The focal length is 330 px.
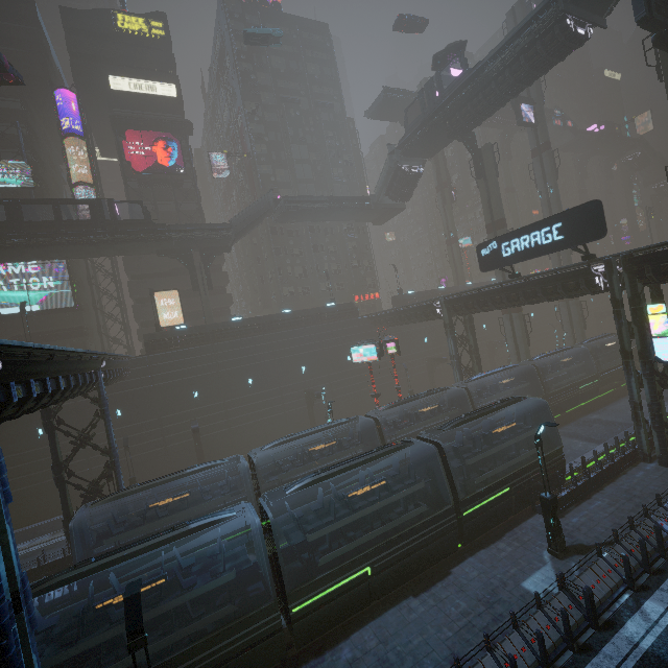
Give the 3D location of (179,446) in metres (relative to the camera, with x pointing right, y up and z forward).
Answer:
(-14.98, -10.84, 32.28)

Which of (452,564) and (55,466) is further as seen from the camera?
(55,466)

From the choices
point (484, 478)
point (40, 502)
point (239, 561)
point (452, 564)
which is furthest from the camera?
point (40, 502)

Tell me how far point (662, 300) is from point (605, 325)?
57.6 m

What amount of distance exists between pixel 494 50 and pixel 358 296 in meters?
33.8

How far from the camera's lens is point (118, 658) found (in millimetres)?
10188

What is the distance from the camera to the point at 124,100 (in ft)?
141

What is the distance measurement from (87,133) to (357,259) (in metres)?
38.3

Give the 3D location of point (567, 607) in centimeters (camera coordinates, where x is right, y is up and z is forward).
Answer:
(766, -900, 1097)

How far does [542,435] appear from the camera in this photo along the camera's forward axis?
19.5m

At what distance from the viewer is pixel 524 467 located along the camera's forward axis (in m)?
17.2

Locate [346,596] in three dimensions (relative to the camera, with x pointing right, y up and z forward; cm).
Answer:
(45, -991, 1261)

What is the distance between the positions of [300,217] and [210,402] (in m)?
25.4

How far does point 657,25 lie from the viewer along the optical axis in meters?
19.6

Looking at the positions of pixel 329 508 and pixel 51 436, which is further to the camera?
pixel 51 436

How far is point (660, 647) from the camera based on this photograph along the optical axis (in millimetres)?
9781

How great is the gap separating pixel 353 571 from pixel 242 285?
52162mm

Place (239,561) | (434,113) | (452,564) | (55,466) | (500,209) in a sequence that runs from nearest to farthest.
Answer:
(239,561) → (452,564) → (55,466) → (434,113) → (500,209)

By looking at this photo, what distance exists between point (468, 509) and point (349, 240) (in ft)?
146

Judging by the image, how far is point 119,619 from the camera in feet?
32.8

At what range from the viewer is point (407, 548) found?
1386 cm

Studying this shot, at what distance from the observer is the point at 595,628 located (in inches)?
416
